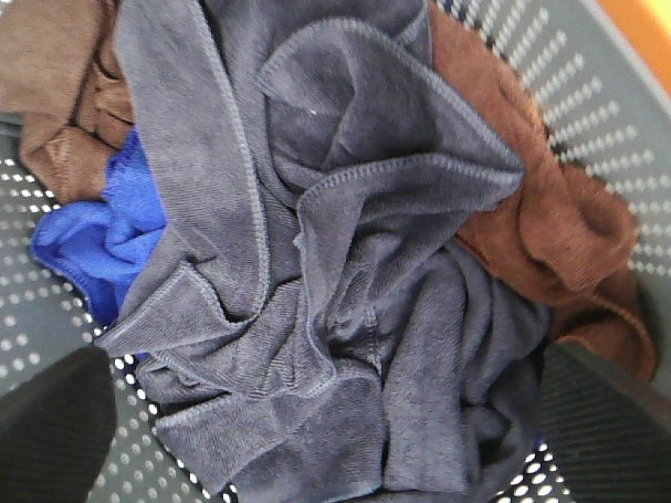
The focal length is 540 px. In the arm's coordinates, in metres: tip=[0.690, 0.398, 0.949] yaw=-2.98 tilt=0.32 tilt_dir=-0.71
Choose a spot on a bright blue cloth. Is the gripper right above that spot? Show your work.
Bright blue cloth: pixel (97, 242)
Where the gripper would land: (387, 265)
Offset right in the picture ≈ -0.155 m
Offset up in the picture ≈ 0.008 m
Picture right, in the arm's axes = (cos(yaw), sin(yaw)) = (cos(-2.98), sin(-2.98)) = (-0.987, -0.161)
Picture up, in the arm's axes = (-sin(yaw), cos(yaw)) = (0.161, -0.987)
Move = offset right × picture right + offset up × picture up = -0.155 × (-0.987, -0.161) + 0.008 × (0.161, -0.987) = (0.154, 0.017) m
Goal = tip + move = (0.690, 0.398) + (0.154, 0.017) = (0.844, 0.415) m
Length of the move = √(0.154² + 0.017²) = 0.155 m
Lined up (within 0.02 m)? 0.155 ≥ 0.02, so no
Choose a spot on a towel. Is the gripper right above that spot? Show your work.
Towel: pixel (339, 300)
Where the gripper would land: (387, 265)
Offset right in the picture ≈ -0.023 m
Offset up in the picture ≈ -0.018 m
Picture right, in the arm's axes = (cos(yaw), sin(yaw)) = (cos(-2.98), sin(-2.98)) = (-0.987, -0.161)
Picture up, in the arm's axes = (-sin(yaw), cos(yaw)) = (0.161, -0.987)
Move = offset right × picture right + offset up × picture up = -0.023 × (-0.987, -0.161) + (-0.018) × (0.161, -0.987) = (0.020, 0.021) m
Goal = tip + move = (0.690, 0.398) + (0.020, 0.021) = (0.710, 0.419) m
Length of the move = √(0.020² + 0.021²) = 0.029 m
Lined up (within 0.02 m)? 0.029 ≥ 0.02, so no
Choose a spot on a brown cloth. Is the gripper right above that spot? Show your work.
Brown cloth: pixel (527, 209)
Where the gripper would land: (387, 265)
Offset right in the picture ≈ 0.063 m
Offset up in the picture ≈ 0.032 m
Picture right, in the arm's axes = (cos(yaw), sin(yaw)) = (cos(-2.98), sin(-2.98)) = (-0.987, -0.161)
Picture up, in the arm's axes = (-sin(yaw), cos(yaw)) = (0.161, -0.987)
Move = offset right × picture right + offset up × picture up = 0.063 × (-0.987, -0.161) + 0.032 × (0.161, -0.987) = (-0.057, -0.042) m
Goal = tip + move = (0.690, 0.398) + (-0.057, -0.042) = (0.633, 0.356) m
Length of the move = √((-0.057)² + (-0.042)²) = 0.071 m
Lined up (within 0.02 m)? 0.071 ≥ 0.02, so no
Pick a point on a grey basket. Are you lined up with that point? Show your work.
Grey basket: pixel (8, 311)
Where the gripper would land: (387, 265)
Offset right in the picture ≈ -0.169 m
Offset up in the picture ≈ -0.019 m
Picture right, in the arm's axes = (cos(yaw), sin(yaw)) = (cos(-2.98), sin(-2.98)) = (-0.987, -0.161)
Picture up, in the arm's axes = (-sin(yaw), cos(yaw)) = (0.161, -0.987)
Move = offset right × picture right + offset up × picture up = -0.169 × (-0.987, -0.161) + (-0.019) × (0.161, -0.987) = (0.164, 0.046) m
Goal = tip + move = (0.690, 0.398) + (0.164, 0.046) = (0.854, 0.444) m
Length of the move = √(0.164² + 0.046²) = 0.170 m
Lined up (within 0.02 m)? 0.170 ≥ 0.02, so no
